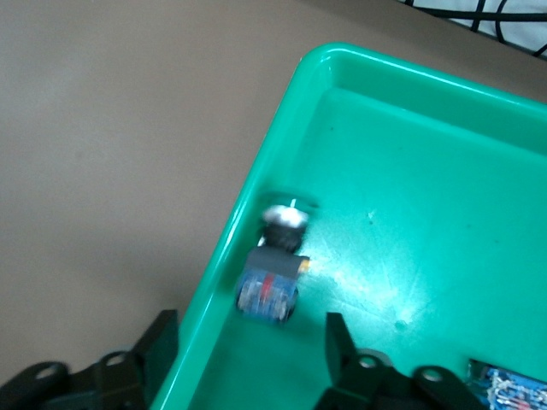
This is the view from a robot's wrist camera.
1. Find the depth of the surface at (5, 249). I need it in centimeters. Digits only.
24.2
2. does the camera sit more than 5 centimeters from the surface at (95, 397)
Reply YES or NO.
YES
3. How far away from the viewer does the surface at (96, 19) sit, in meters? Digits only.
0.286
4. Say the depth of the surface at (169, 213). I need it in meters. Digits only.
0.241
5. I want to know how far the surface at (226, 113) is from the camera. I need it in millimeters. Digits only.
257
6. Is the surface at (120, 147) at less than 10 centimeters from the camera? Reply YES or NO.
NO
